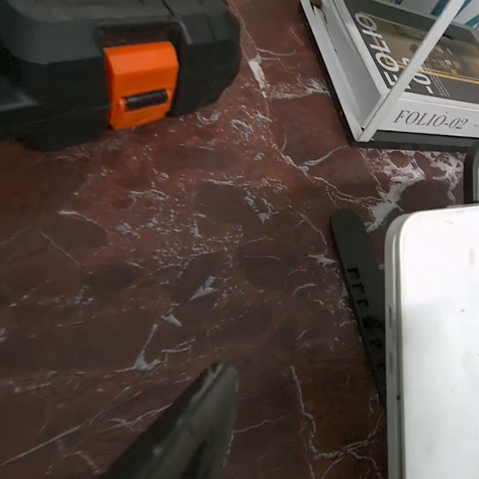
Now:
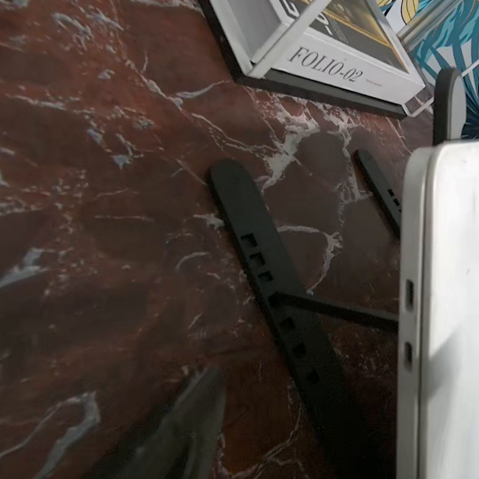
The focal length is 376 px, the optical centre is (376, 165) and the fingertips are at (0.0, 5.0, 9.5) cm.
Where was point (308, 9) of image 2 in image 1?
[401, 79]
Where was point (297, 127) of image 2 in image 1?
[402, 177]
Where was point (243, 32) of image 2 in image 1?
[357, 104]
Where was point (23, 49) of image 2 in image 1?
[213, 149]
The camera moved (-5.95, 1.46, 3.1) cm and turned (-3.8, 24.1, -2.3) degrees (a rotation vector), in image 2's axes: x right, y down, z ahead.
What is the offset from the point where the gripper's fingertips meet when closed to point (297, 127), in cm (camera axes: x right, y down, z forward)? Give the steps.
Same point in image 1: (402, 177)
Lens distortion: small
With the camera's turn undone = (402, 177) rotated by (3.8, -24.1, 2.3) degrees = (238, 149)
Shift in x = 238 − 297 = -59 px
Pixels from centre = 238 − 376 = -138 px
Depth = (focal length × move right − pixels from centre × move ahead) ÷ shift = (376 × (-5.95) − (-138) × 3.1) ÷ (-59) = (-2237.2 − (-427.8)) ÷ (-59) = -1809.4 ÷ (-59) = 30.7 cm
Right of the camera = (x − centre x) × depth ÷ focal length = (297 − 376) × 30.7 ÷ 376 = -6.5 cm
Down from the camera = (y − centre y) × depth ÷ focal length = (127 − 165) × 30.7 ÷ 376 = -3.1 cm
Offset = (right, down, depth) − fingertips = (-6.5, -3.1, 30.7) − (0.0, 5.0, 9.5) = (-6.5, -8.1, 21.2) cm
Between the fingers? no
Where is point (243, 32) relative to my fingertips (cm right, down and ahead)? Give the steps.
Same point in image 1: (357, 104)
Lens distortion: small
With the camera's turn undone = (357, 104) rotated by (3.8, -24.1, 2.3) degrees = (186, 64)
Shift in x = 186 − 243 = -57 px
Pixels from centre = 186 − 376 = -190 px
Depth = (focal length × move right − pixels from centre × move ahead) ÷ shift = (376 × (-5.95) − (-190) × 3.1) ÷ (-57) = (-2237.2 − (-589)) ÷ (-57) = -1648.2 ÷ (-57) = 28.9 cm
Right of the camera ≈ -10.3 cm
Down from the camera ≈ -9.6 cm
Offset = (right, down, depth) − fingertips = (-10.3, -9.6, 28.9) − (0.0, 5.0, 9.5) = (-10.3, -14.6, 19.4) cm
Between the fingers? no
